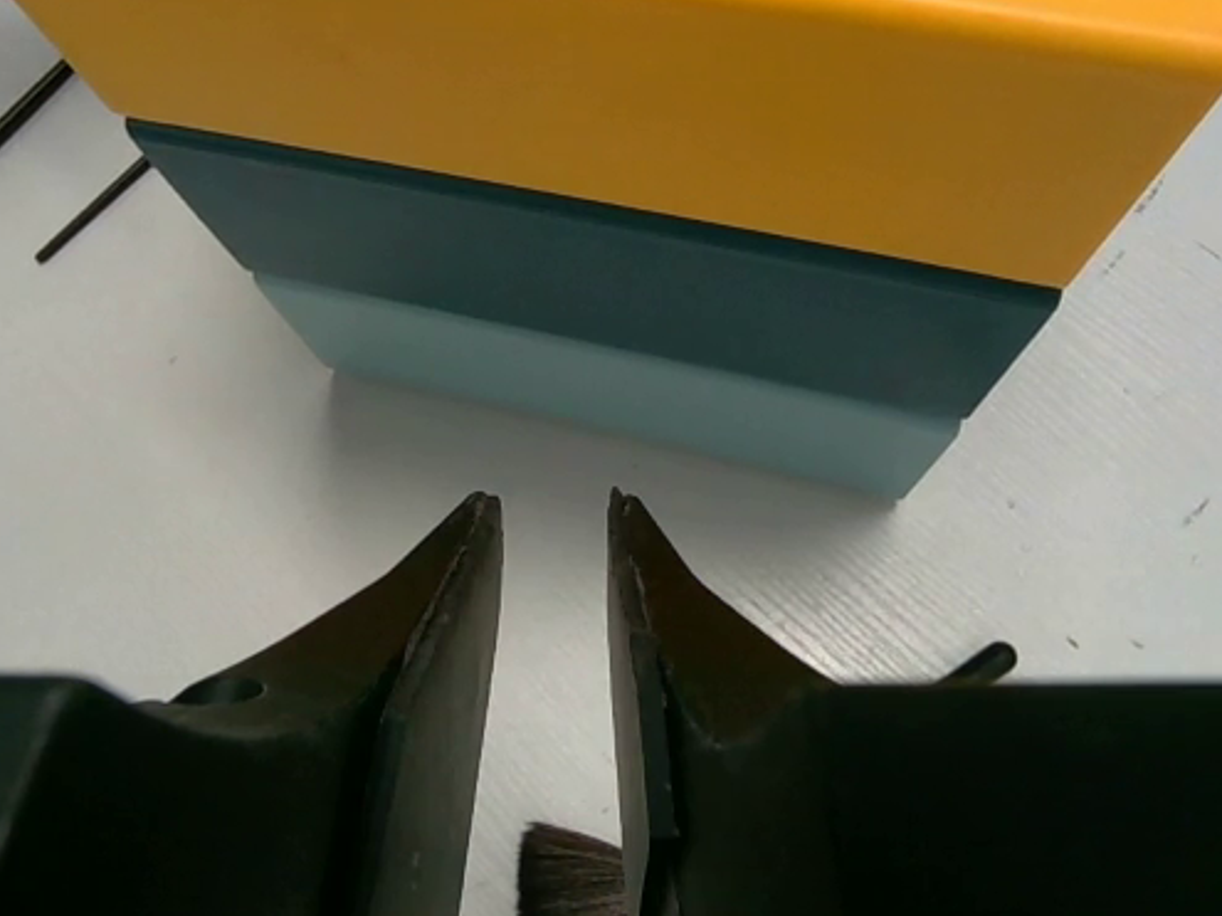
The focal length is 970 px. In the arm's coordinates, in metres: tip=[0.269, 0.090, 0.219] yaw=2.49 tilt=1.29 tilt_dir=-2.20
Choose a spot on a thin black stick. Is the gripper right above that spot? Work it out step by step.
Thin black stick: at (45, 87)
Where the gripper would land: (610, 692)
Gap right in the image ≈ -0.270 m
Gap up in the image ≈ 0.275 m
Image right, in the arm's axes = (cos(yaw), sin(yaw)) = (cos(2.49), sin(2.49)) = (-0.795, 0.606)
Image up, in the arm's axes = (-sin(yaw), cos(yaw)) = (-0.606, -0.795)
Move = gap right × image right + gap up × image up = -0.270 × (-0.795, 0.606) + 0.275 × (-0.606, -0.795) = (0.048, -0.382) m
Goal = tip + move = (0.269, 0.090) + (0.048, -0.382) = (0.317, -0.292) m
Distance to move = √(0.048² + (-0.382)²) = 0.385 m
Lined up (within 0.02 m)? 0.385 ≥ 0.02, so no
